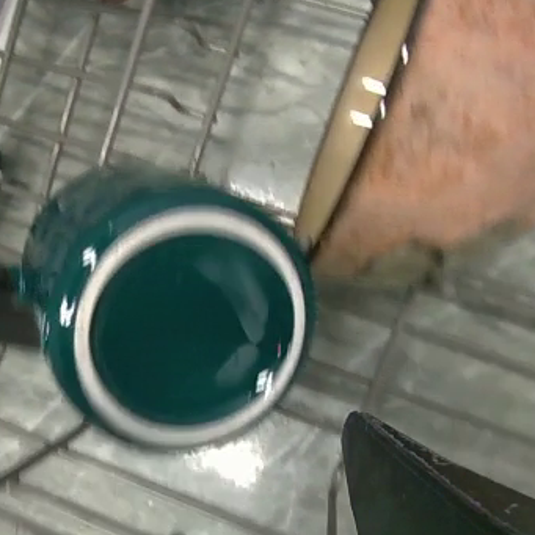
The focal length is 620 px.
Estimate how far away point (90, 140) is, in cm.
32.0
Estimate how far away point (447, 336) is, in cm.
29.1
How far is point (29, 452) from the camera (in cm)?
34.4
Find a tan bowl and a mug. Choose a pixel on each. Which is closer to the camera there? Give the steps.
Tan bowl: pixel (487, 134), depth ≈ 15.2 cm
Mug: pixel (163, 292), depth ≈ 17.6 cm
Depths: 15.2 < 17.6
Answer: tan bowl
